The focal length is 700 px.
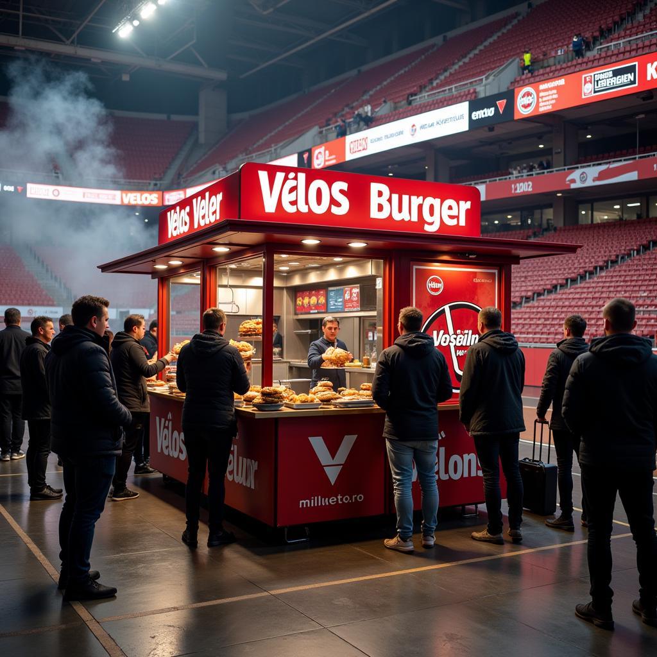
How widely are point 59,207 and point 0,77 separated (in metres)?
6.67

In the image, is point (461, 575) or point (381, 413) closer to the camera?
point (461, 575)

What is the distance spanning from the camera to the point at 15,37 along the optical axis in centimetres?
2664

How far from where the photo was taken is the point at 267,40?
31703mm

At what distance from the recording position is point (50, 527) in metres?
5.58

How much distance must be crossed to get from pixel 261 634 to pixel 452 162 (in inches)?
1004

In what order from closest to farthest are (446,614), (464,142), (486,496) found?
(446,614) < (486,496) < (464,142)

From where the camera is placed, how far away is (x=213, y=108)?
117 feet

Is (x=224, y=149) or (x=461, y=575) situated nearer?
(x=461, y=575)

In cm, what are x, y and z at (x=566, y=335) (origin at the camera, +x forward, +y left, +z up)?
(577, -196, -6)

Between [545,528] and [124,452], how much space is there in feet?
12.5

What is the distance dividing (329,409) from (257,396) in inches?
24.3

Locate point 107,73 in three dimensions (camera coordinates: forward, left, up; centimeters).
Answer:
(3362, 1061, 1224)

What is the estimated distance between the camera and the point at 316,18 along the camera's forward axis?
29.0 m

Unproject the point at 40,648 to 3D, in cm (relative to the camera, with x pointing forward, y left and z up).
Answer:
(337, 139, -154)

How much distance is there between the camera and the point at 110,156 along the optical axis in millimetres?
33062

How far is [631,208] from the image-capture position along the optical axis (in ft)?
71.4

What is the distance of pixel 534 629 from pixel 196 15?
27.9m

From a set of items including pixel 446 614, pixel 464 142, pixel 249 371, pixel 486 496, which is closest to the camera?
pixel 446 614

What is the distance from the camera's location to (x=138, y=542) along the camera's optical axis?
17.1 ft

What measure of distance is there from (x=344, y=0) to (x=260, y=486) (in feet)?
83.0

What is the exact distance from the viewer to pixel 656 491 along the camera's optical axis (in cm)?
710
